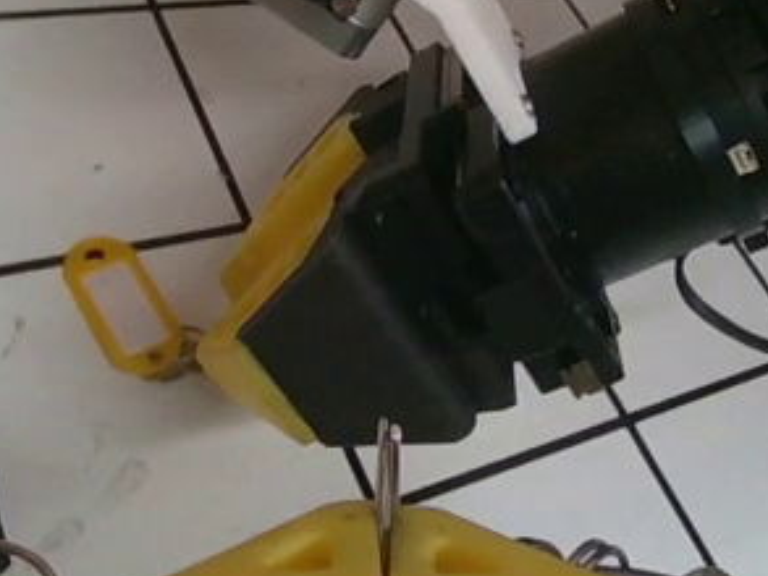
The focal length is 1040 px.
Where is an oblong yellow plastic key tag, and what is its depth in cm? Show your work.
Pixel: (100, 260)
Opposite edges: (81, 241), (165, 375)
Apparent size = √((165 - 81)² + (375 - 241)²) = 158 px
True size ≈ 4.9 cm
Distance from the camera = focal length · true size / apparent size = 1040 · 4.9 / 158 = 32.3 cm
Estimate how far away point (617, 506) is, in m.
0.325
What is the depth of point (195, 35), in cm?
38.4
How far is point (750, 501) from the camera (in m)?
0.344
